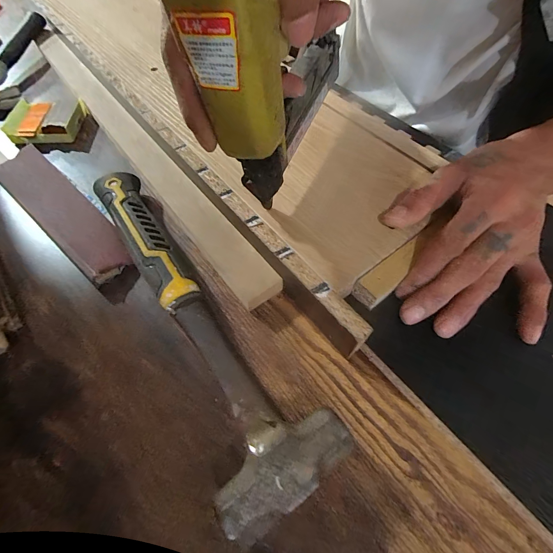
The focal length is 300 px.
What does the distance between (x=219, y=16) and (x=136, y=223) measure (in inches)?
6.13

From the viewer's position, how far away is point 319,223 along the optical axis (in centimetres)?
21.9

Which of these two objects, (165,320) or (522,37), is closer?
(165,320)

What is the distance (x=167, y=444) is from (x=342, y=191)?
211 millimetres

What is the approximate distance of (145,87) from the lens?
325 millimetres

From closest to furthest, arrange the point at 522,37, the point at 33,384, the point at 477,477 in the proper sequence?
1. the point at 477,477
2. the point at 33,384
3. the point at 522,37

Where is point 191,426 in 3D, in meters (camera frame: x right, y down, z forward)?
(-0.050, 0.089, 0.180)

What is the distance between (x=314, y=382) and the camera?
0.634 ft

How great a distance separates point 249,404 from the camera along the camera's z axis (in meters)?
0.168

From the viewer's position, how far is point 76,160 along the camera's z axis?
1.002 feet

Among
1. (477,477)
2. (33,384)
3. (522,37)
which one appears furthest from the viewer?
(522,37)

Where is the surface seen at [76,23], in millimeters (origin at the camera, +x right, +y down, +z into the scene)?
(-280, -355, 414)

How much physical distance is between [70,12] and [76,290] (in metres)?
0.487

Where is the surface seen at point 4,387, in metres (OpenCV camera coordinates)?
(-0.167, 0.068, 0.189)

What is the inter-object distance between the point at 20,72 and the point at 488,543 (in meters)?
0.664

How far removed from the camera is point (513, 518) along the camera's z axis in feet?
0.515

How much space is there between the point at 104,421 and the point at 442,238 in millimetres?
239

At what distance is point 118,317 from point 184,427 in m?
0.092

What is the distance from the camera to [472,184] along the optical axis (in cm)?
20.0

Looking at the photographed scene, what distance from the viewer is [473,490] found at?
16.4 centimetres

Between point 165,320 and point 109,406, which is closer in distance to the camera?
point 109,406

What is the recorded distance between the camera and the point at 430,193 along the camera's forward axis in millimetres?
211

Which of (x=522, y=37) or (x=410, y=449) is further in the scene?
(x=522, y=37)
